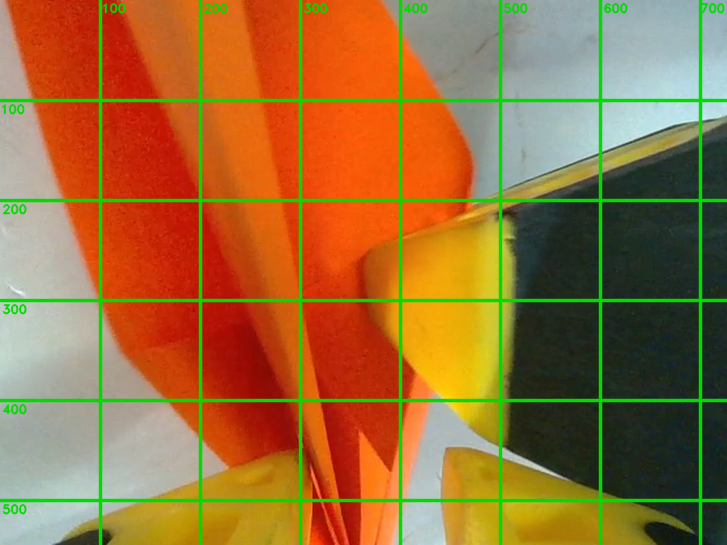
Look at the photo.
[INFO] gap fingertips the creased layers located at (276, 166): 6.7 centimeters
